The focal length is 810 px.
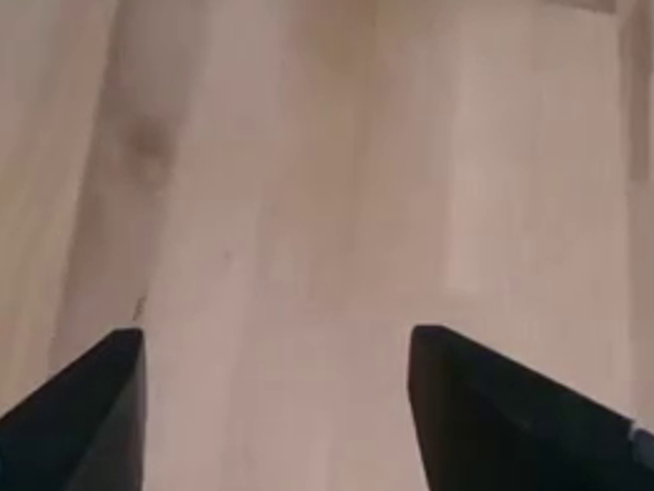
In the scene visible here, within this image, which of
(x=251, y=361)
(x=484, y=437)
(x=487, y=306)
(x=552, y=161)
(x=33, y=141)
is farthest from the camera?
(x=552, y=161)

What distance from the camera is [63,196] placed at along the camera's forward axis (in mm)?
340

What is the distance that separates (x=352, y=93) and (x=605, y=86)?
146 millimetres

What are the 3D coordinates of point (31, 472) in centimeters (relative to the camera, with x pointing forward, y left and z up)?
(6.4, 2.4, -1.9)

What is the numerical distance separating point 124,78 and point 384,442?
22.5 centimetres

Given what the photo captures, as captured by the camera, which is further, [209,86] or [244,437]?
[209,86]

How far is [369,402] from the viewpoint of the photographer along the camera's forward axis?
0.38 m

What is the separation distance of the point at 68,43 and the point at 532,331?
0.863 ft

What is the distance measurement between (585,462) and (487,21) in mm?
435

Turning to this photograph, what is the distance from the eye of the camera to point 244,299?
38.7 centimetres

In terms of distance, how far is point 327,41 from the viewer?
45.0 cm

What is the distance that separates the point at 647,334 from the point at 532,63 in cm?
15.9

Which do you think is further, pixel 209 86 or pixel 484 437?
pixel 209 86

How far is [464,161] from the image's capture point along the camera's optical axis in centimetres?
43.9

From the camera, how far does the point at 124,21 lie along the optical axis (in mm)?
429

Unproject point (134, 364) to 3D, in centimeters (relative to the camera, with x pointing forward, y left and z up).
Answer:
(9.1, 2.2, -1.4)

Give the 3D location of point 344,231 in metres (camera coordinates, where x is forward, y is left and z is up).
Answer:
(0.411, -0.007, 0.007)

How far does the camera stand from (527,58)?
0.47 m

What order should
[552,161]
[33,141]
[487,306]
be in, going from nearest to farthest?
[33,141] → [487,306] → [552,161]

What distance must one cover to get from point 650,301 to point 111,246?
270mm

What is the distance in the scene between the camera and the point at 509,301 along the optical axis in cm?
41.5

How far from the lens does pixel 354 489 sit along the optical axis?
14.43 inches

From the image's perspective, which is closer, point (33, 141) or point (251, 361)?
point (33, 141)
